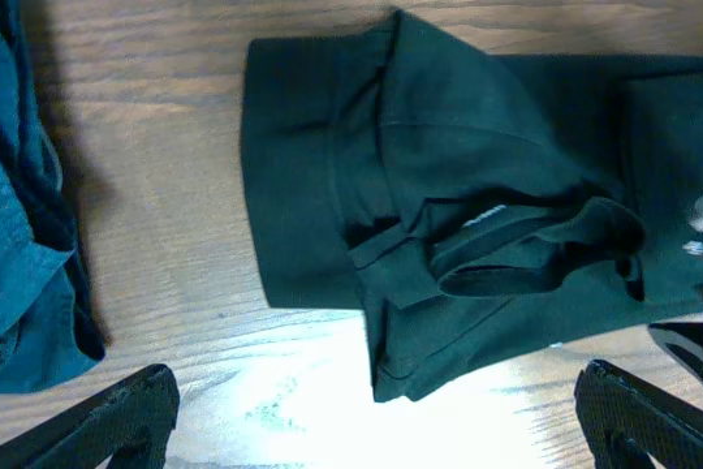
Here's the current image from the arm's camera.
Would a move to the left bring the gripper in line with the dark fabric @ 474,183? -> nope
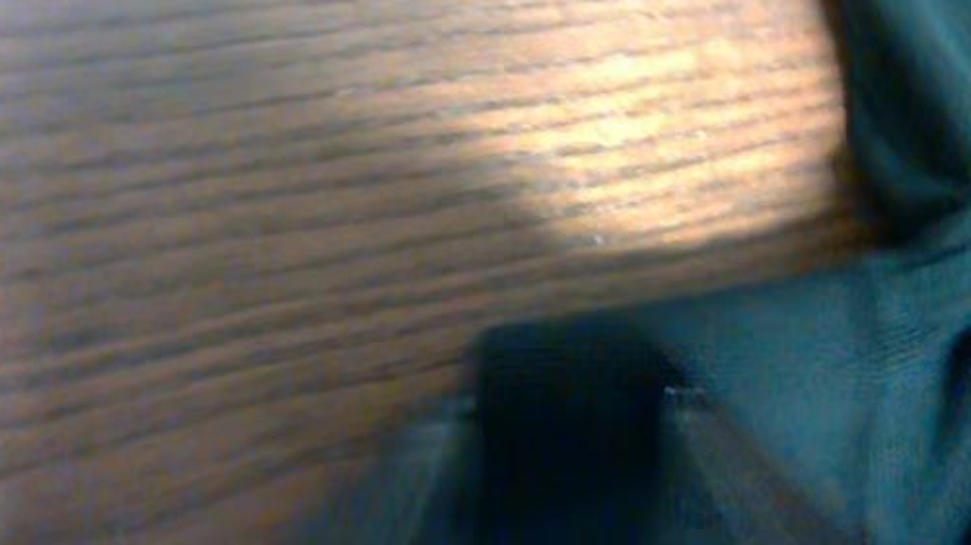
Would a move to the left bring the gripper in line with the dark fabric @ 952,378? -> nope
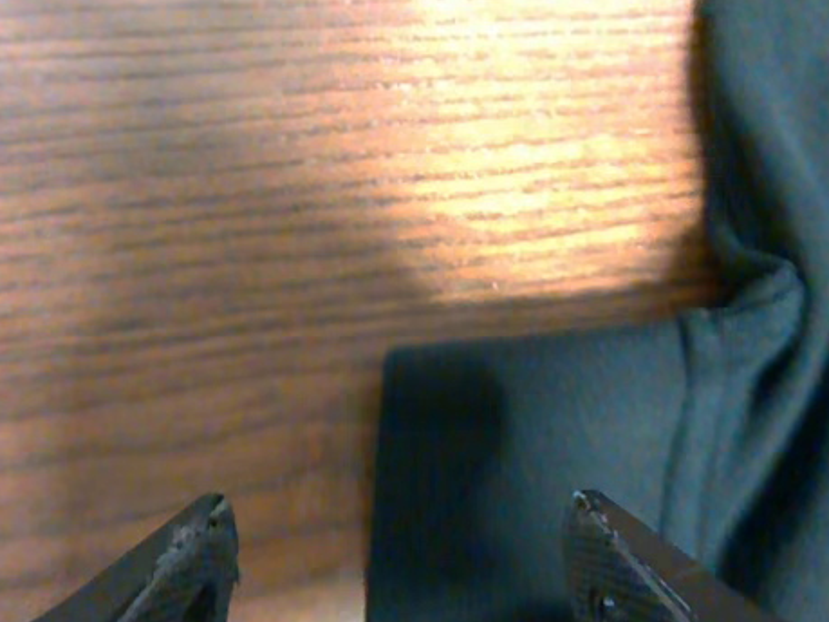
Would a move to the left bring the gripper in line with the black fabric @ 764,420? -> nope
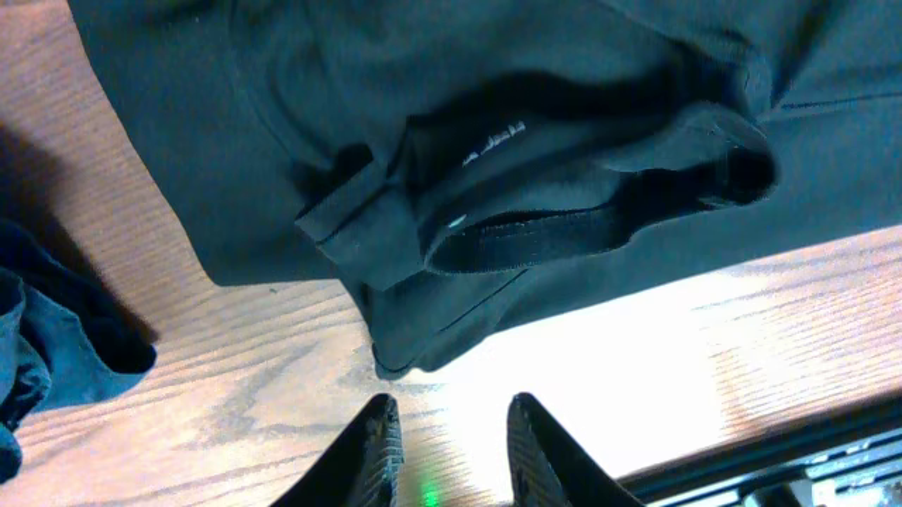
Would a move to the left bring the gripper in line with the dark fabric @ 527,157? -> nope
